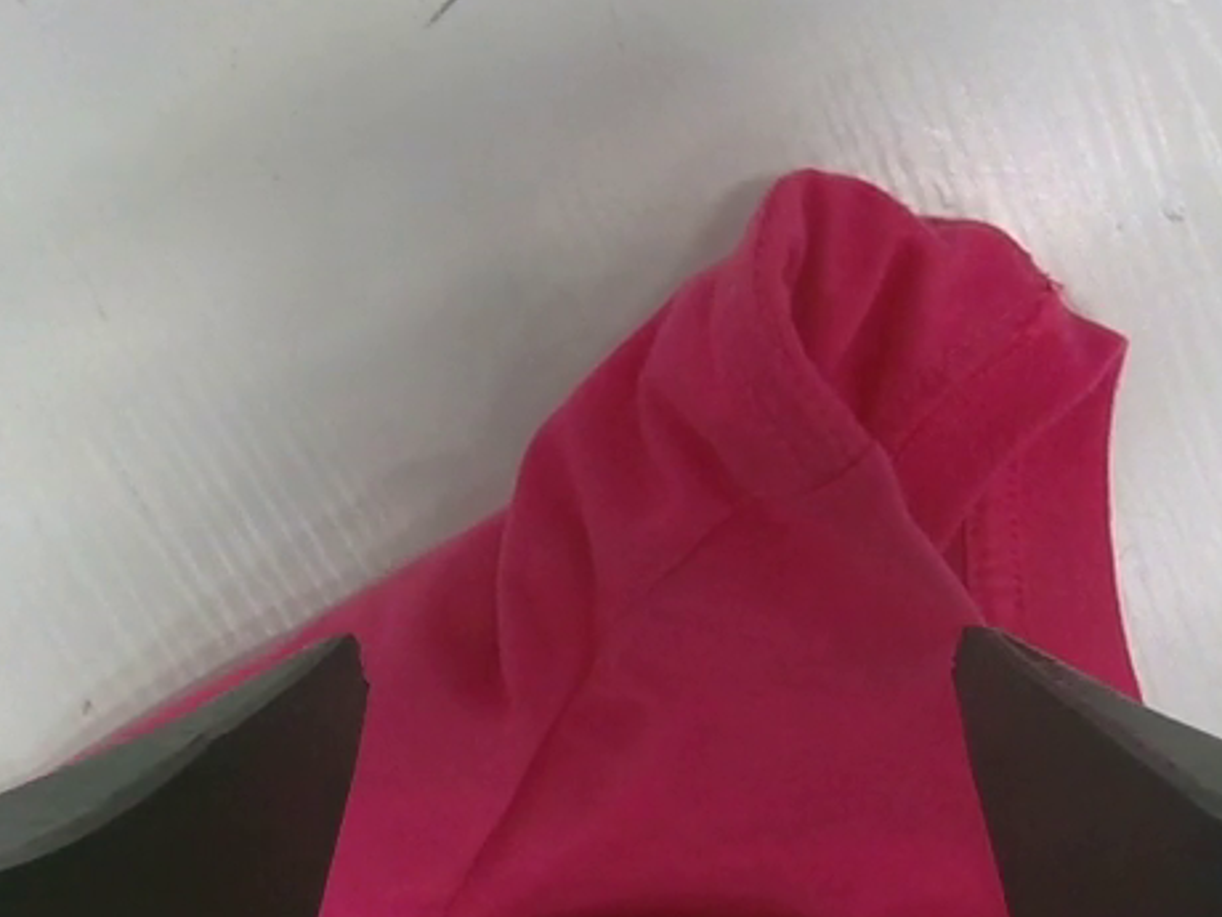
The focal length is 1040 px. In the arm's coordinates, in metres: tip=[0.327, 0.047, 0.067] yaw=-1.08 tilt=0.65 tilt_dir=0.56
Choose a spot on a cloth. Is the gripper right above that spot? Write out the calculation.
Cloth: pixel (660, 905)
Going straight down, the gripper lands at: (670, 584)
Offset right in the picture ≈ -0.003 m
Offset up in the picture ≈ -0.069 m
Picture right, in the arm's axes = (cos(yaw), sin(yaw)) = (cos(-1.08), sin(-1.08)) = (0.471, -0.882)
Picture up, in the arm's axes = (-sin(yaw), cos(yaw)) = (0.882, 0.471)
Move = offset right × picture right + offset up × picture up = -0.003 × (0.471, -0.882) + (-0.069) × (0.882, 0.471) = (-0.062, -0.030) m
Goal = tip + move = (0.327, 0.047) + (-0.062, -0.030) = (0.265, 0.017) m
Distance to move = √((-0.062)² + (-0.030)²) = 0.069 m
Lined up (within 0.02 m)? 0.069 ≥ 0.02, so no
